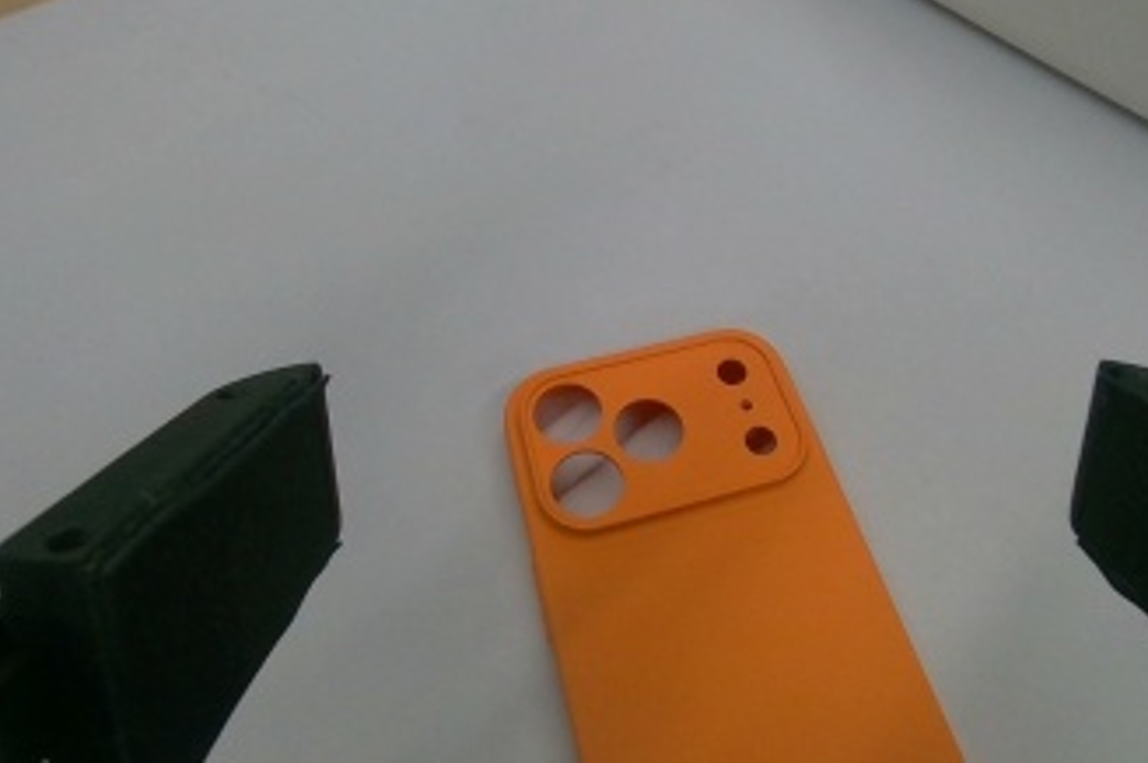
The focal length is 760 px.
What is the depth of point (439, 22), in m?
0.289
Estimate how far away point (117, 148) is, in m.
0.249
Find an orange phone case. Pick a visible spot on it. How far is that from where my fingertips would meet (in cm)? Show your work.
Where the fingertips would meet: pixel (688, 393), depth: about 11.4 cm
Orange phone case: pixel (733, 645), depth: about 16.4 cm
Ahead = object depth - fingertip depth = 16.4 - 11.4 = 5.0 cm
Right of the fingertips: about 1.4 cm
Down from the fingertips: about 5.8 cm
Distance = sqrt(ahead^2 + right^2 + down^2) = sqrt(5.0^2 + 1.4^2 + 5.8^2) = 7.8 cm
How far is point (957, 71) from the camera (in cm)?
28.2
